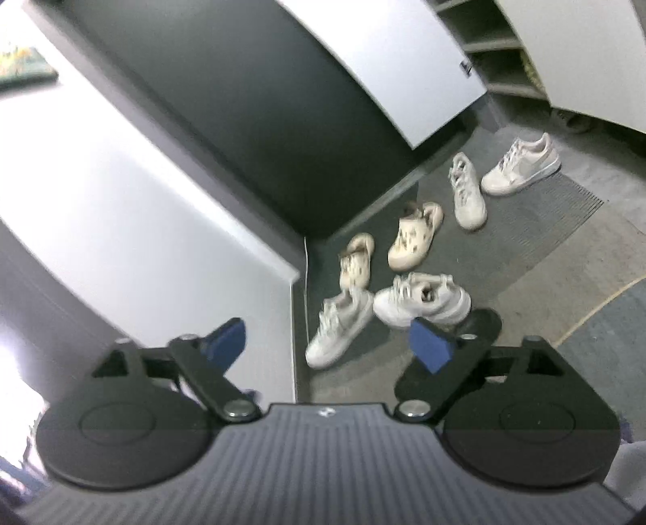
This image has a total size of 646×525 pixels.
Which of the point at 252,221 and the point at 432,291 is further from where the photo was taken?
the point at 252,221

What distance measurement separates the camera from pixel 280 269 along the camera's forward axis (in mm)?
1224

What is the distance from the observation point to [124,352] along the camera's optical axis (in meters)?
0.07

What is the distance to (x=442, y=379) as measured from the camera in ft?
0.22

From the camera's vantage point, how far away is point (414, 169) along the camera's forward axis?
117.5 cm

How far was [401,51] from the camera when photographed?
748mm

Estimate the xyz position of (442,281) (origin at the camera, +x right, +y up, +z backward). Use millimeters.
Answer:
(242, -57, -607)

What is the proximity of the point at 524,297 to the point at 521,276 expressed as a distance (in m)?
0.06

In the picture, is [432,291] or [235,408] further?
[432,291]

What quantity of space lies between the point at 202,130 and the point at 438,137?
0.95 m

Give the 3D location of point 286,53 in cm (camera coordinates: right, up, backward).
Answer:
(-15.1, 72.9, -90.9)

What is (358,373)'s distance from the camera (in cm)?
73.5

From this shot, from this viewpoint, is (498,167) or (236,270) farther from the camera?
(236,270)

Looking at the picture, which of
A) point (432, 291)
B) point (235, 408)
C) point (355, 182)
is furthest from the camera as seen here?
point (355, 182)

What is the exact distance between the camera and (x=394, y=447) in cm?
4.6

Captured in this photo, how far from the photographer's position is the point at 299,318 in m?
1.09

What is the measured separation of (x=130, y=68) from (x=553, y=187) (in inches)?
60.81

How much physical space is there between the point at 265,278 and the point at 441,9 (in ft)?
3.75

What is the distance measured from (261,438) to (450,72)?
1040 mm

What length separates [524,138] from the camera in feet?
2.52

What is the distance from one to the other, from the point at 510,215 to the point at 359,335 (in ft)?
1.73

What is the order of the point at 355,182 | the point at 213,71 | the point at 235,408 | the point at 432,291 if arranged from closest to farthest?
the point at 235,408 < the point at 432,291 < the point at 213,71 < the point at 355,182

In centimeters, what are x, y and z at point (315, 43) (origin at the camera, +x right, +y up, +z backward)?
(-4.5, 76.3, -88.9)
